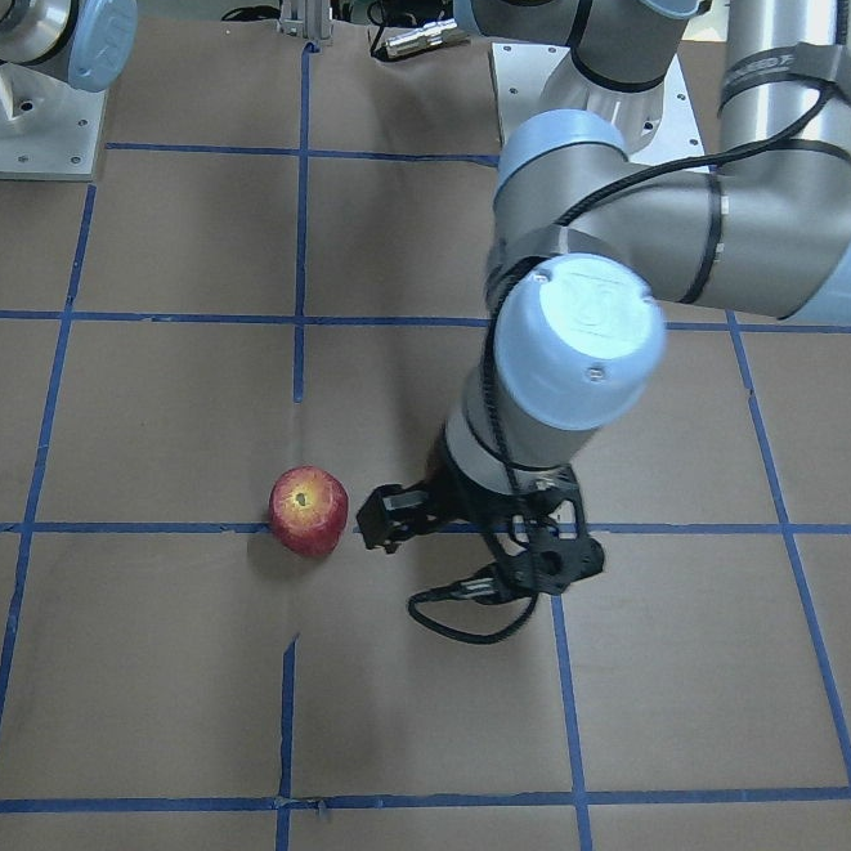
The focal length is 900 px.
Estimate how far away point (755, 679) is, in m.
0.80
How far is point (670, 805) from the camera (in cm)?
74.8
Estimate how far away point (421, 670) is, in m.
0.80
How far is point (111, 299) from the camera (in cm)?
97.9
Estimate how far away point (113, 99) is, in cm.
111.4
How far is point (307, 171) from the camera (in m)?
1.08
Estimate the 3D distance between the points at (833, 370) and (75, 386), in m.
0.81
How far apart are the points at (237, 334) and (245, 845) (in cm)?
49.1
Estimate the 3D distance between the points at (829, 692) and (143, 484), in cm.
65.7
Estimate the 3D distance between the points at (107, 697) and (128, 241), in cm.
50.2
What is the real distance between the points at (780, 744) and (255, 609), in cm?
47.2
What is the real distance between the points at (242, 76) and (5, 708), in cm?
79.6
